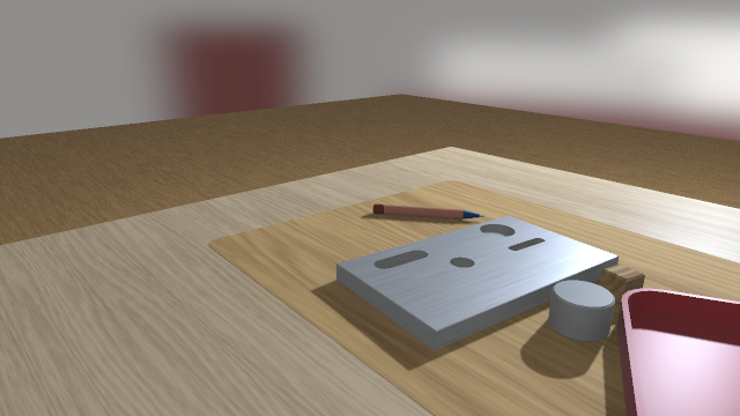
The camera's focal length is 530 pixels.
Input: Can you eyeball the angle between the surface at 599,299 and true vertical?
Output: 90°
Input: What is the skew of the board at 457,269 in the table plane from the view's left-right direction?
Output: 35°
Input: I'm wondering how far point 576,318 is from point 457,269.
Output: 3.6 inches
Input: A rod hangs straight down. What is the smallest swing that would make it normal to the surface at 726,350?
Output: 0°
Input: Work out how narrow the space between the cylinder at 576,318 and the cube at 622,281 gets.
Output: 1.2 inches
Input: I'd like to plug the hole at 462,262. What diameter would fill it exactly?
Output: 0.7 inches
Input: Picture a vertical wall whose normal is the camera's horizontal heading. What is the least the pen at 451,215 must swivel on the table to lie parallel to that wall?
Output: 10°
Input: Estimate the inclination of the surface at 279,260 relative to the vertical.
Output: 90°
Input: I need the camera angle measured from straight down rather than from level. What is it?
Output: 71°
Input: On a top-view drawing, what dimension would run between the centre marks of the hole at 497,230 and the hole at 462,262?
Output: 3.1 inches
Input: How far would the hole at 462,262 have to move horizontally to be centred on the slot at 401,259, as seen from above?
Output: 1.8 inches
